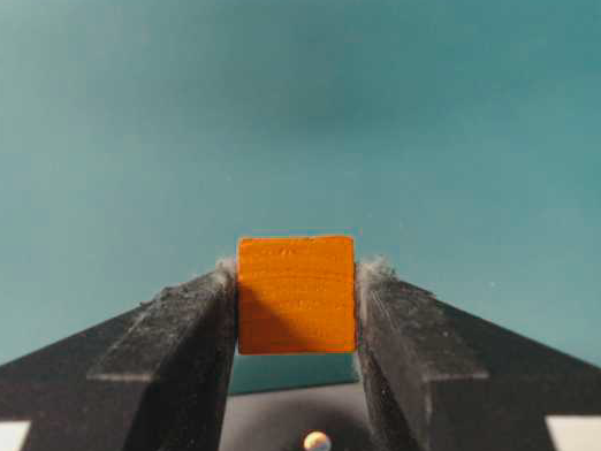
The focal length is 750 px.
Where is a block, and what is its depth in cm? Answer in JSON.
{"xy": [297, 295], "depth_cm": 13.9}
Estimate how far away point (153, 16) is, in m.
0.34
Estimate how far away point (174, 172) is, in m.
0.33
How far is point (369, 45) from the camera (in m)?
0.34
